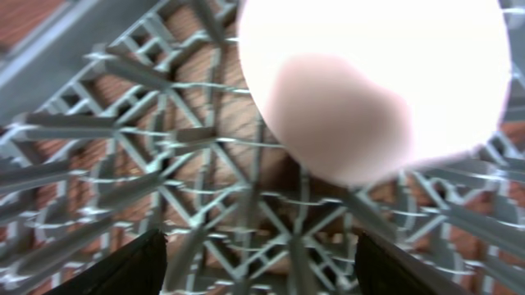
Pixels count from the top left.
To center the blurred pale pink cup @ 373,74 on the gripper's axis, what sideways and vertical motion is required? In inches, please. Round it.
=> 2 right, 2 up
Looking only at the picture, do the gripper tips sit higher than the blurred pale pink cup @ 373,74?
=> no
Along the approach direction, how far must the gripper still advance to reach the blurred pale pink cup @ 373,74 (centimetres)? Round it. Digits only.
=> 5
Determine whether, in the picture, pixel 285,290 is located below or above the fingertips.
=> below
